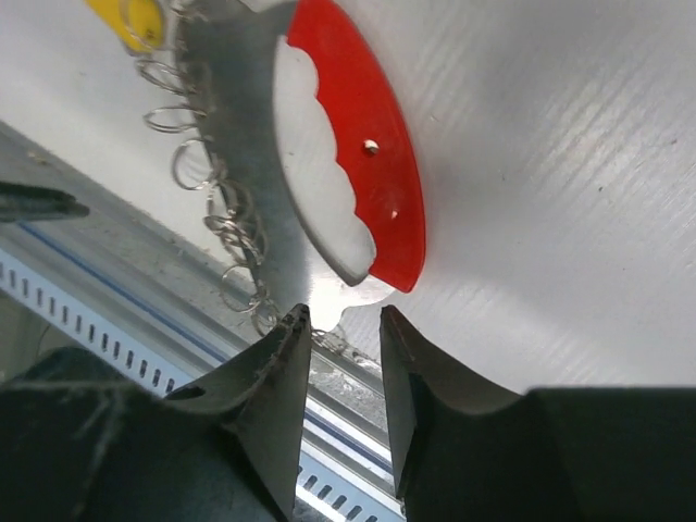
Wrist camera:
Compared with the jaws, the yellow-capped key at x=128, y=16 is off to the left.
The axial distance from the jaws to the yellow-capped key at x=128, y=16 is 108 millimetres.
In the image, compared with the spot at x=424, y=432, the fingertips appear higher.
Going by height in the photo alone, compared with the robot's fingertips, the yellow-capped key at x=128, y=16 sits higher.
